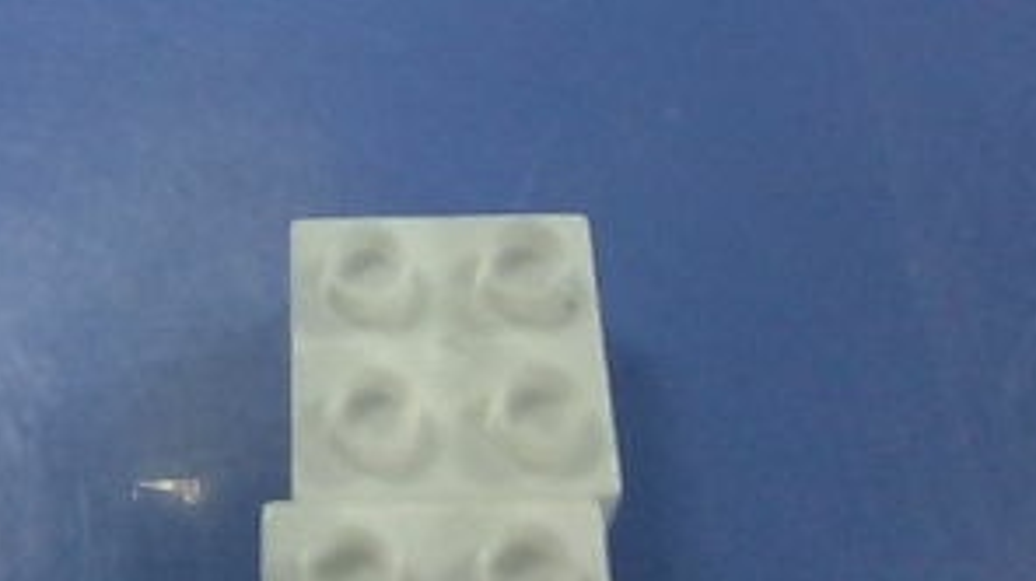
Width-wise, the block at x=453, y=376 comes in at 3 cm.
